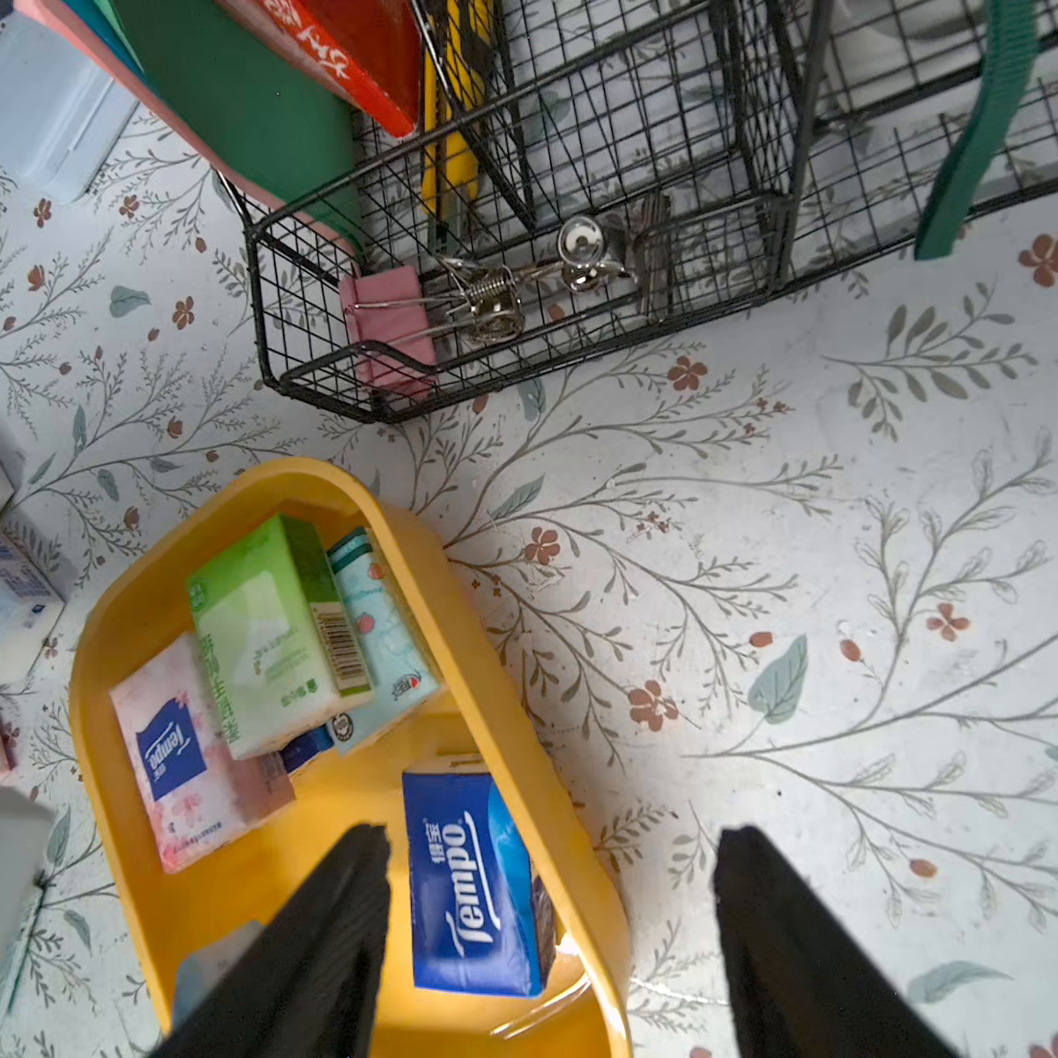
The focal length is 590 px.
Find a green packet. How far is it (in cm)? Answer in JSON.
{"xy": [281, 651], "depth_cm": 22.5}
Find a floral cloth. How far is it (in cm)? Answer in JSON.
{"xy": [946, 567], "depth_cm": 21.8}
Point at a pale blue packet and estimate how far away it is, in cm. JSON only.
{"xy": [399, 663], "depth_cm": 24.6}
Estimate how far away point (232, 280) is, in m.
0.34
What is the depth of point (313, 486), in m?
0.23
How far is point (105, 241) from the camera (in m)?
0.37
